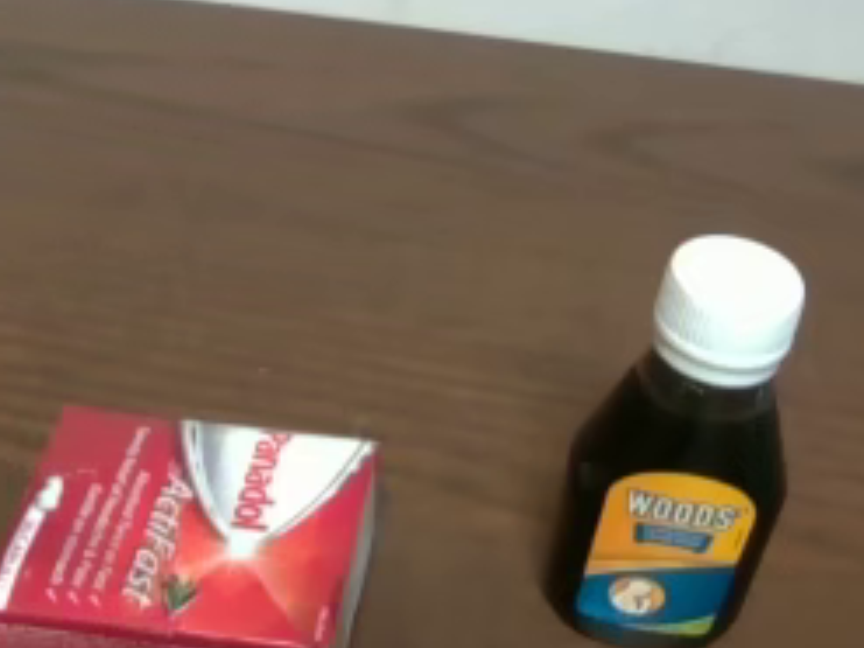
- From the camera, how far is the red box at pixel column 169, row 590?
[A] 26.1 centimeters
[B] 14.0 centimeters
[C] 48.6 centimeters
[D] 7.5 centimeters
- [A]
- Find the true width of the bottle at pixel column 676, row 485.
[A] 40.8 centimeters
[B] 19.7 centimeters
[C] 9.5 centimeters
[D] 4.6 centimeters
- [D]
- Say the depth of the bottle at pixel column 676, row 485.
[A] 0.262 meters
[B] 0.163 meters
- [A]
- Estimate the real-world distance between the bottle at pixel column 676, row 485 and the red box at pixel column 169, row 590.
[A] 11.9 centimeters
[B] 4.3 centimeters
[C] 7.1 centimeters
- [A]
